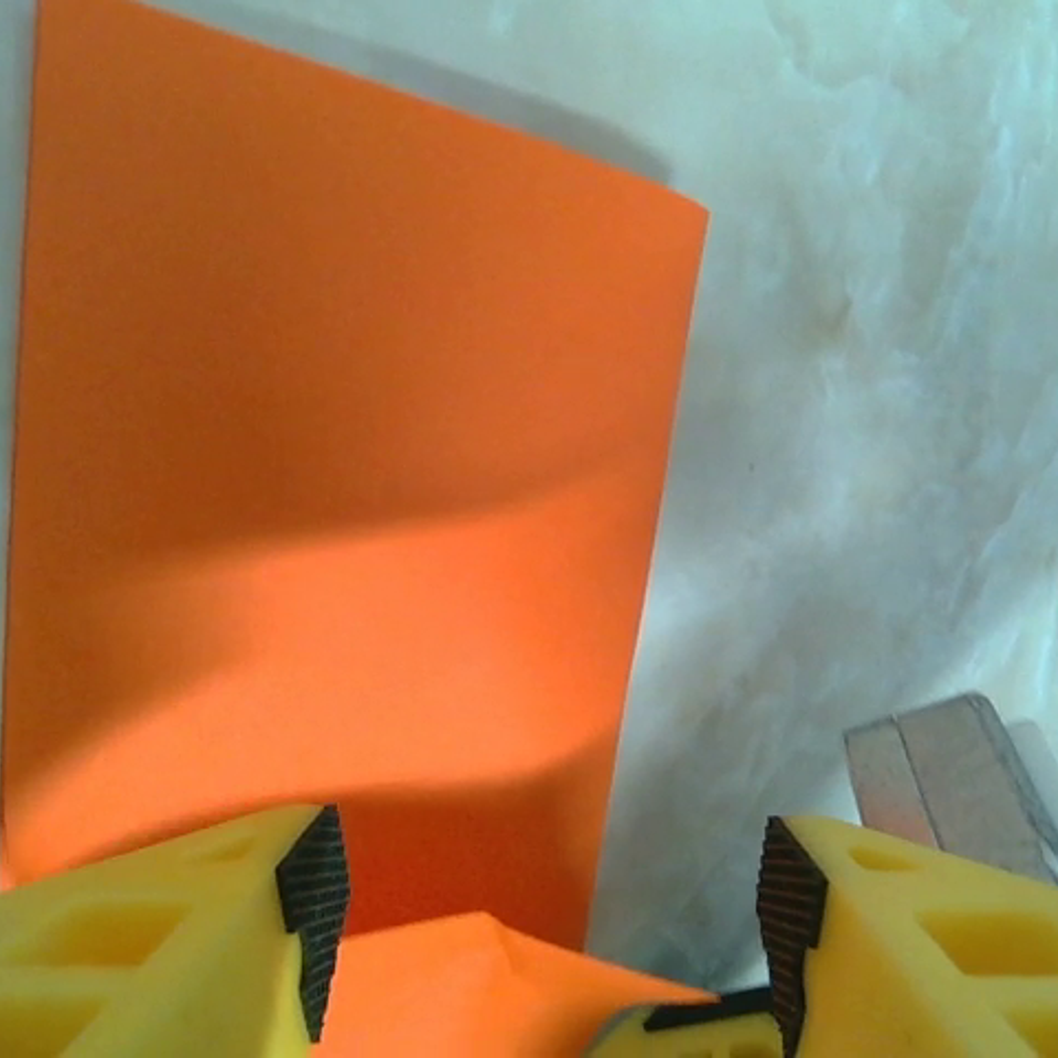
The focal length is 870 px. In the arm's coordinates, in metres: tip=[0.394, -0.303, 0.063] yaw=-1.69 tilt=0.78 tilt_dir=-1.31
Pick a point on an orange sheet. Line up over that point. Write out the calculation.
Orange sheet: at (353, 342)
Where the gripper would land: (345, 727)
Offset right in the image ≈ 0.003 m
Offset up in the image ≈ 0.055 m
Image right, in the arm's axes = (cos(yaw), sin(yaw)) = (cos(-1.69), sin(-1.69)) = (-0.119, -0.993)
Image up, in the arm's axes = (-sin(yaw), cos(yaw)) = (0.993, -0.119)
Move = offset right × image right + offset up × image up = 0.003 × (-0.119, -0.993) + 0.055 × (0.993, -0.119) = (0.054, -0.010) m
New position = tip + move = (0.394, -0.303) + (0.054, -0.010) = (0.448, -0.313) m
Length of the move = √(0.054² + (-0.010)²) = 0.055 m
Lined up to begin with (within 0.02 m)? 0.055 ≥ 0.02, so no
